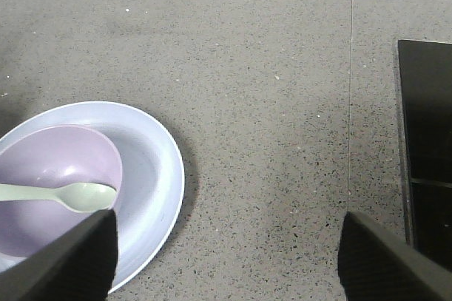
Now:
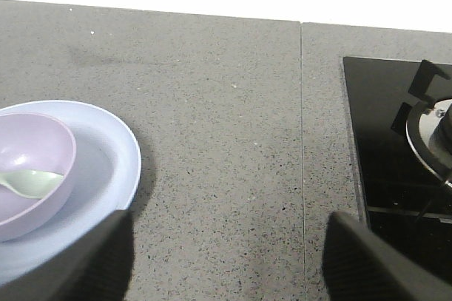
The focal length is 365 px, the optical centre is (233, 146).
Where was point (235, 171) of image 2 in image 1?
[277, 179]
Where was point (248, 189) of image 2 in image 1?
[290, 201]
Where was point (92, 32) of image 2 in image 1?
[127, 10]
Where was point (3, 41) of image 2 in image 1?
[40, 22]
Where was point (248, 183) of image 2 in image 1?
[291, 194]
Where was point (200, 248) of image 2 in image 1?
[244, 265]
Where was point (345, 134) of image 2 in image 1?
[395, 139]
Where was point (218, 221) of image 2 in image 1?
[261, 236]
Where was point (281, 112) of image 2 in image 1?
[327, 109]
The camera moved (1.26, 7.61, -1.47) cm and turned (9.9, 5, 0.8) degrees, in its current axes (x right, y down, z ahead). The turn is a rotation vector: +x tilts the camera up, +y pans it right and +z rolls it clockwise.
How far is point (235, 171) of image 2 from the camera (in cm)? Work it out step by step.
In image 1: (277, 179)
Lens distortion: small
Without the rotation = (277, 179) rotated by (-9.9, -5, -0.8) degrees = (247, 243)
Shift in y = 243 - 171 = 72 px
Pixels from centre = 243 - 146 = 97 px
Depth = (focal length · move down - pixels from centre · move ahead) / shift = (365 · 7.61 - 97 · (-1.47)) / 72 = (2777.65 - (-142.59)) / 72 = 2920.24 / 72 = 40.6 cm
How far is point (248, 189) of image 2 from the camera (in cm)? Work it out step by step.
In image 1: (290, 201)
Lens distortion: small
Without the rotation = (290, 201) rotated by (-9.9, -5, -0.8) degrees = (261, 266)
Shift in y = 266 - 189 = 77 px
Pixels from centre = 266 - 146 = 120 px
Depth = (focal length · move down - pixels from centre · move ahead) / shift = (365 · 7.61 - 120 · (-1.47)) / 77 = (2777.65 - (-176.4)) / 77 = 2954.05 / 77 = 38.4 cm
